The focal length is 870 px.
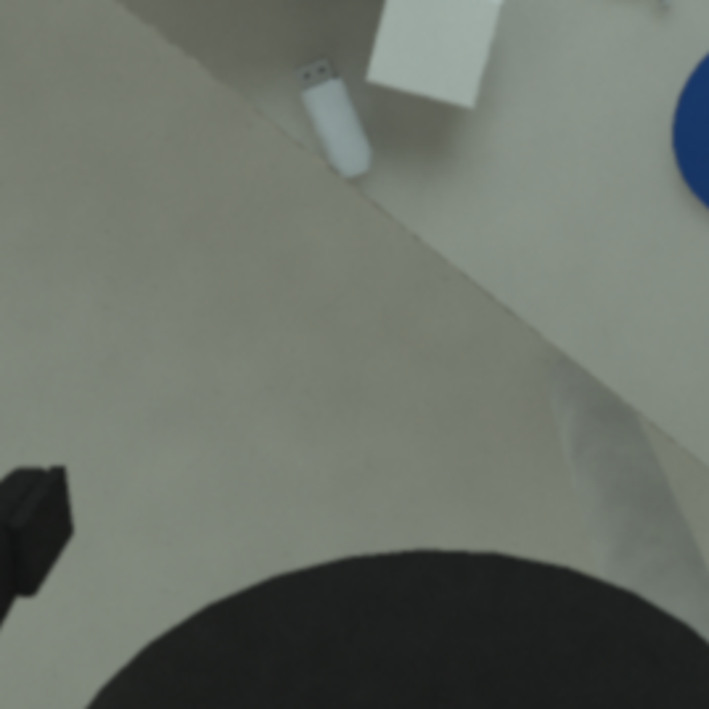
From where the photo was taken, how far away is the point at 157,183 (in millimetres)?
1002

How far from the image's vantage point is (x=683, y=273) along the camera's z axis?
0.362 meters

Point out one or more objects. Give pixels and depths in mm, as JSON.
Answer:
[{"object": "block", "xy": [435, 38], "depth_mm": 289}, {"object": "plug", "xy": [334, 117], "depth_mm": 334}]

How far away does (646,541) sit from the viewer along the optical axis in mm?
734

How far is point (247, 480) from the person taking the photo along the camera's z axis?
116.5 centimetres

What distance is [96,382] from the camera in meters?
1.118
